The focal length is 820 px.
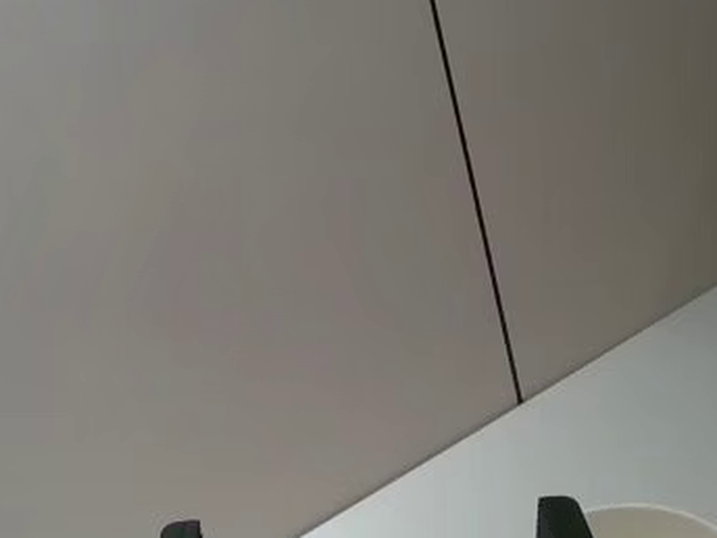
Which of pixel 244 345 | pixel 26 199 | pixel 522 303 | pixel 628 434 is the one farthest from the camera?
pixel 522 303

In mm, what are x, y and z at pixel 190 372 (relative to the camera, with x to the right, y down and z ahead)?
(-103, 63, 501)

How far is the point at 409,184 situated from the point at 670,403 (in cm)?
24.9

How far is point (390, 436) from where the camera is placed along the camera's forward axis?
58.9 centimetres

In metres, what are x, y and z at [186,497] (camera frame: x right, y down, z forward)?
(-0.108, 0.143, 0.513)

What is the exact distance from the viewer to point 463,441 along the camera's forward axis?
61.7 centimetres

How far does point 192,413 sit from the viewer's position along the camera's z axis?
50.6 cm

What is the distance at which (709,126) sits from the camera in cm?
70.2

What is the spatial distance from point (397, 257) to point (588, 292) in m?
0.191

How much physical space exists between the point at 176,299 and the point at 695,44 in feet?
1.546

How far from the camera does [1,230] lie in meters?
0.431

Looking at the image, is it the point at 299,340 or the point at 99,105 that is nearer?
the point at 99,105

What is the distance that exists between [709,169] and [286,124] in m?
0.403

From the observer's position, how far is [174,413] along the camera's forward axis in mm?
500

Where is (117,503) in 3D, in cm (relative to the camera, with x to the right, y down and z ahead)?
(-14.5, 14.1, 49.0)

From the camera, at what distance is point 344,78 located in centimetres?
52.2

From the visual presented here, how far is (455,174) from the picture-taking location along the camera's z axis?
57.8 centimetres

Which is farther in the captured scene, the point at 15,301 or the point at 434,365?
the point at 434,365

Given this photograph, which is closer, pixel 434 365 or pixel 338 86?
pixel 338 86

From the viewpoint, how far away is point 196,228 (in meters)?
0.488

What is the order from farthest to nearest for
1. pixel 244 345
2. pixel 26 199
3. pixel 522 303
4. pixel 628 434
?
pixel 522 303 > pixel 628 434 > pixel 244 345 > pixel 26 199

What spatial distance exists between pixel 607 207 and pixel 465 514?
0.275 meters

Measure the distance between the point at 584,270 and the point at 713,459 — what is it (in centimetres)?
18.3
